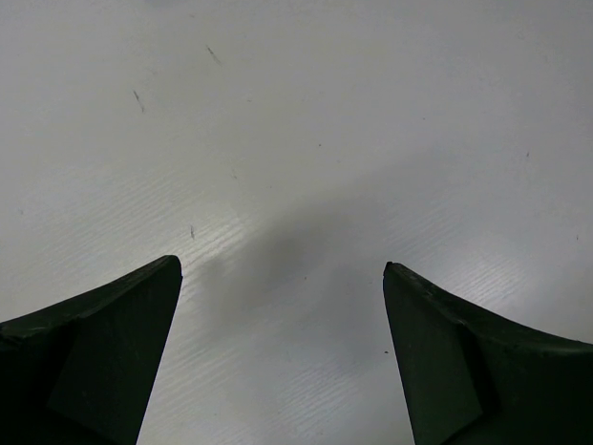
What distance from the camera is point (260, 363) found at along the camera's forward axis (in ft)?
0.859

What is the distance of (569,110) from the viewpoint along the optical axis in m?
0.315

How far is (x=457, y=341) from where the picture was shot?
80 mm

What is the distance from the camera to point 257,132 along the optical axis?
277 mm

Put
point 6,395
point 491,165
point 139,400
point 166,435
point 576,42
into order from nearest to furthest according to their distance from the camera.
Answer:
point 6,395 → point 139,400 → point 166,435 → point 491,165 → point 576,42

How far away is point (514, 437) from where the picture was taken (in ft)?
0.211

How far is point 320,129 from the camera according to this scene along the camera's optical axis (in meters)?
0.284

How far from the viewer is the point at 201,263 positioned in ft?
0.863

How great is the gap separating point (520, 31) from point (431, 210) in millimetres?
177

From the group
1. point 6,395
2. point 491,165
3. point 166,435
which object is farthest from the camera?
point 491,165

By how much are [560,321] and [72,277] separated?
0.366 m

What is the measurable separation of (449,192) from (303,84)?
14.1 centimetres

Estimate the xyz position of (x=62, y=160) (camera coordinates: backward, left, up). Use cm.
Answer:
(-25.7, 16.2, 4.3)

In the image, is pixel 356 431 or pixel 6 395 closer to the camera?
pixel 6 395

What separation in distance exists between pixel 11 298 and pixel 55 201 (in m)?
0.069

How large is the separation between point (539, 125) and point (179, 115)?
11.37 inches

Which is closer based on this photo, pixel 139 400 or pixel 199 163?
pixel 139 400

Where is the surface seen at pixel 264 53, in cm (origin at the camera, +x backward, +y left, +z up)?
(-28.4, 2.5, 12.8)

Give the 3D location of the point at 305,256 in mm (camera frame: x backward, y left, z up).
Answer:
(-273, -6, -25)

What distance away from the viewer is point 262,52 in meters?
0.284

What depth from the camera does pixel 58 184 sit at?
25.5 cm

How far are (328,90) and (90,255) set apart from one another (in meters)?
0.210

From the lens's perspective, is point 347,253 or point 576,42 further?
point 576,42
